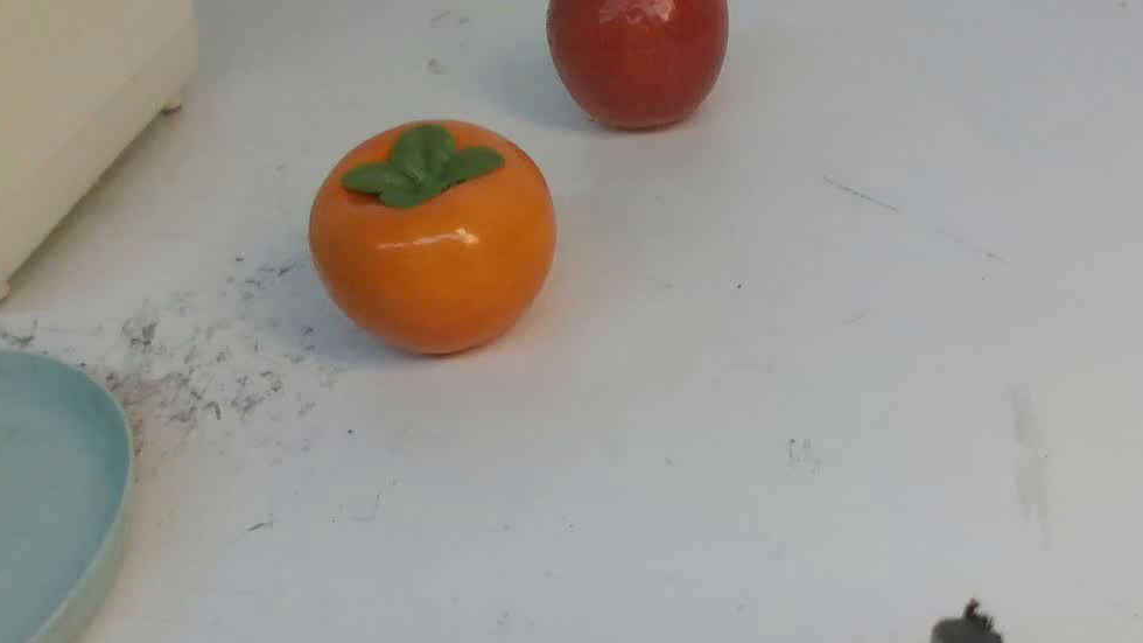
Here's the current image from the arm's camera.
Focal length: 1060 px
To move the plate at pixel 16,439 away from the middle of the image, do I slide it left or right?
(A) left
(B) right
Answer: A
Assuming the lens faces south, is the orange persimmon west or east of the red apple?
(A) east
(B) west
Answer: A
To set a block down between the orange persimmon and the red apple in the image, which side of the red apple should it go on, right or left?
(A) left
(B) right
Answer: A
